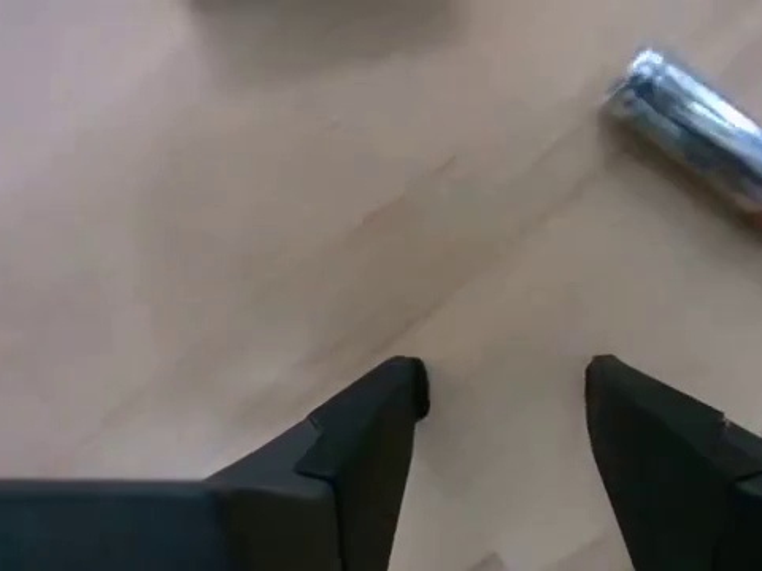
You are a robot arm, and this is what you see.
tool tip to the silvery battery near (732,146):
6.2 centimetres
